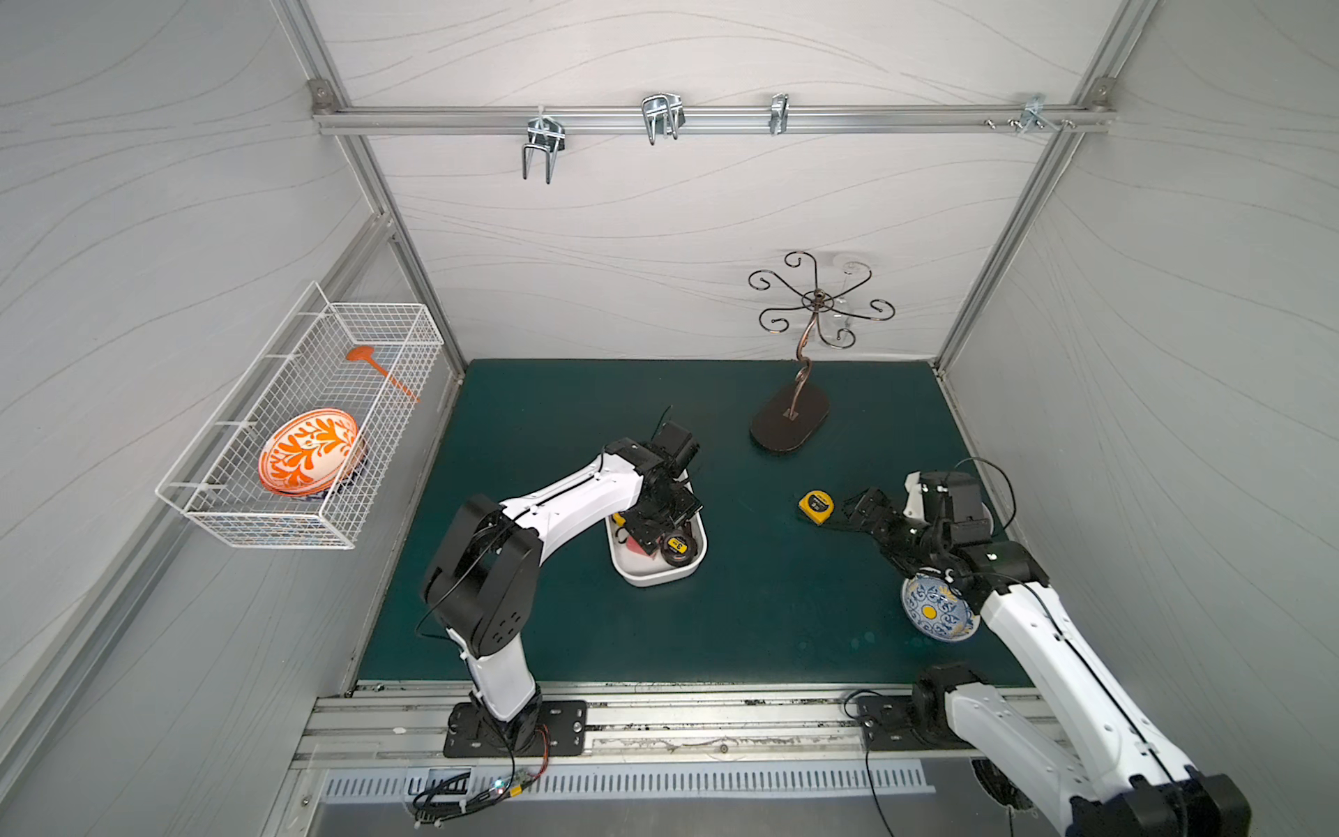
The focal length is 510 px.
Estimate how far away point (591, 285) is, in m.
1.088
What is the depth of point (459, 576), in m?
0.485
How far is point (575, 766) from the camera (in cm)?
72.2
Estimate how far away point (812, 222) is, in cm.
98.9
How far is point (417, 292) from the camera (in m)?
1.061
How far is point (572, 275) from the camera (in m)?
1.067
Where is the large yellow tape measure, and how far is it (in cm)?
(816, 504), 96.9 cm
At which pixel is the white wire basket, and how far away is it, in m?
(294, 453), 0.640 m
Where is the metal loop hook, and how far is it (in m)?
(663, 112), 0.782 m
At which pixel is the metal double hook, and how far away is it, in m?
(545, 132), 0.796 m
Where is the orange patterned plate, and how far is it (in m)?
(311, 448), 0.650 m
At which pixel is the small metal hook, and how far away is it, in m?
(779, 116), 0.794 m
